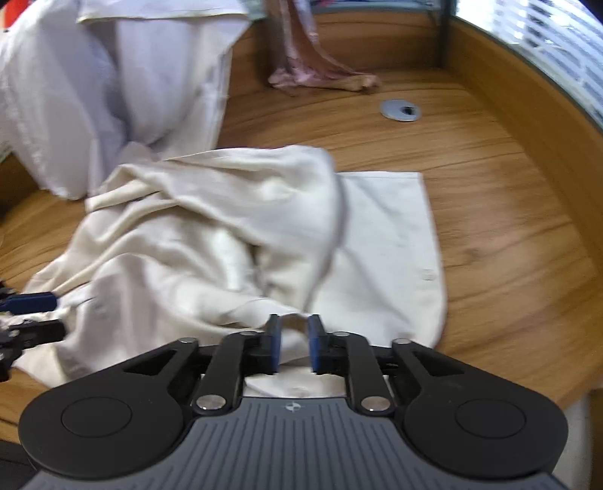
the camera and the spot at [146, 453] less than 3.7 inches apart? Answer yes or no.
Answer: yes
the camera and the spot at [244, 55] less than 25 inches apart? Answer yes or no.
Answer: yes
the camera and the spot at [363, 84] less than 20 inches apart? Answer yes or no.
Answer: yes
the camera and the spot at [286, 69] less than 30 inches apart? Answer yes or no.
Answer: yes
